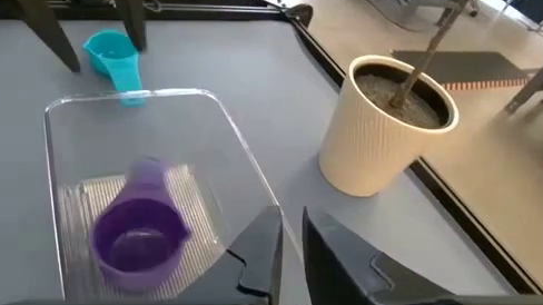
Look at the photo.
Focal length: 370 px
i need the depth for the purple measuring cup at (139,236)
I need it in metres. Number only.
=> 0.336
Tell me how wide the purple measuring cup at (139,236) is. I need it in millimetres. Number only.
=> 74
